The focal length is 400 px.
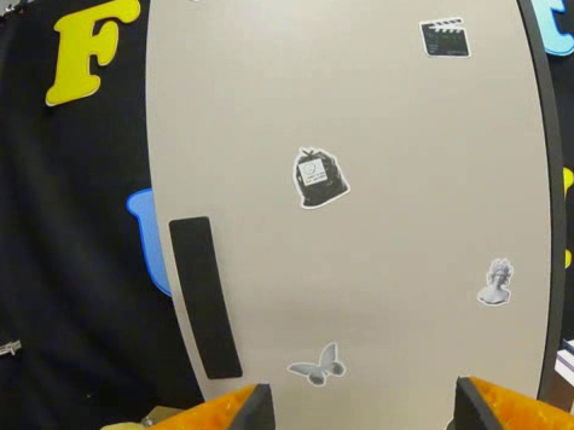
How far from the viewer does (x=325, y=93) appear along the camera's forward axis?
0.283 metres

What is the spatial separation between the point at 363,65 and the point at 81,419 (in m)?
1.208

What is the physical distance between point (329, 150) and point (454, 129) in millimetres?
106

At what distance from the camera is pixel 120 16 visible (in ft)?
2.731

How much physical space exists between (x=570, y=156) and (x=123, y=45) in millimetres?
1148

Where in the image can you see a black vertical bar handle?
[204,297]

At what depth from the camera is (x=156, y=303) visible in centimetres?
84.9

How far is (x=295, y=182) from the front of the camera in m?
0.288

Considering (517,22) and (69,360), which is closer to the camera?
(517,22)

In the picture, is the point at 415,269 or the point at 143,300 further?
the point at 143,300

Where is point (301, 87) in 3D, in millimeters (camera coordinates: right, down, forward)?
(8, -109, 281)

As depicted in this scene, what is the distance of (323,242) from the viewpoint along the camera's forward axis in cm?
29.4

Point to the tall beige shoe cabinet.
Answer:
(352, 216)

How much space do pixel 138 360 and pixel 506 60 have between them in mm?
980

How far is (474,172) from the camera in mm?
297

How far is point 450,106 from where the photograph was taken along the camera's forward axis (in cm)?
29.0

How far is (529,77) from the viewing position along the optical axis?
0.292 metres

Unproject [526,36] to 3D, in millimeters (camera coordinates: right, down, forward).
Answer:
(218, -199, 290)

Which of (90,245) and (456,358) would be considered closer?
(456,358)
